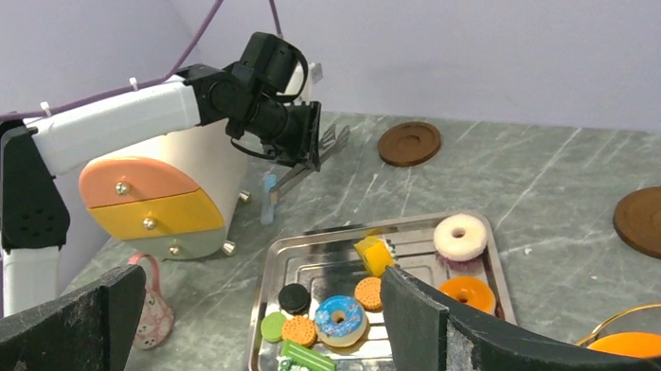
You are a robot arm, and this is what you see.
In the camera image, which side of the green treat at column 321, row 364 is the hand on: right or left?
Left.
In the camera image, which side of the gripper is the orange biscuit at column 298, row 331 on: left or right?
Right.
